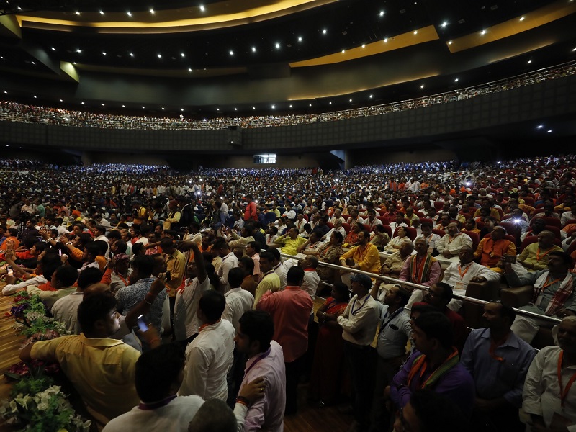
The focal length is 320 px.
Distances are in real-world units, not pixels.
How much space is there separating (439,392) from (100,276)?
2649 mm

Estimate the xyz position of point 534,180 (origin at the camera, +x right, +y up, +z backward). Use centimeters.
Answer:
(823, 119, -1034)

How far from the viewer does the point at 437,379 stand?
1750 mm

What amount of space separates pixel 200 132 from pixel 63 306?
77.8ft

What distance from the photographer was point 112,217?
11.8m

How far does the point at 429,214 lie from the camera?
7451 millimetres

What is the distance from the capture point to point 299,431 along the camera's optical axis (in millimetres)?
2801

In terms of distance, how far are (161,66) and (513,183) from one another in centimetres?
2654

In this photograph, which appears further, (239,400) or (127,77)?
(127,77)

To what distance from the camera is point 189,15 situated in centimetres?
2155

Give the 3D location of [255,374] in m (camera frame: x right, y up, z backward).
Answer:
(-0.17, -0.86, -1.72)

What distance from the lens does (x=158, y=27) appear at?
21516mm

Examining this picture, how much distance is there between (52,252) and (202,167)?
25.1 metres

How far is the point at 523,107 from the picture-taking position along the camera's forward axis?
13.4 m

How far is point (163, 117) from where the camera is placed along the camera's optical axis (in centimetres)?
3039

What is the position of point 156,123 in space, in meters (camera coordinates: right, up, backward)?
(-10.29, 7.26, -25.14)

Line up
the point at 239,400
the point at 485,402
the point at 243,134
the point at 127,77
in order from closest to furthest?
1. the point at 239,400
2. the point at 485,402
3. the point at 243,134
4. the point at 127,77

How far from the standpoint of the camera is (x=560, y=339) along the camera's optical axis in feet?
6.12

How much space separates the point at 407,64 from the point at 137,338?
23.2m

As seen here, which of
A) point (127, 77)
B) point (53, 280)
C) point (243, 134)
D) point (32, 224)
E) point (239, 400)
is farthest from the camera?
point (127, 77)

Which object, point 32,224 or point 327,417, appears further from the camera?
point 32,224

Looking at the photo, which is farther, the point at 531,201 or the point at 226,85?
the point at 226,85

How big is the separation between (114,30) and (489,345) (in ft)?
88.6
